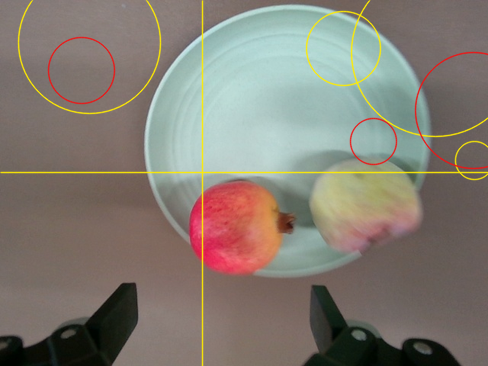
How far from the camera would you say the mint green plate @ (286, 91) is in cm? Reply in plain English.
The range from the camera to the mint green plate @ (286, 91) is 23.5 cm.
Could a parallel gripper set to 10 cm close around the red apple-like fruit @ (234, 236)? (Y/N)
Y.
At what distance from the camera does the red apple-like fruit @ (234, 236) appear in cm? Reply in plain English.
Seen from the camera, the red apple-like fruit @ (234, 236) lies at a depth of 22.0 cm.
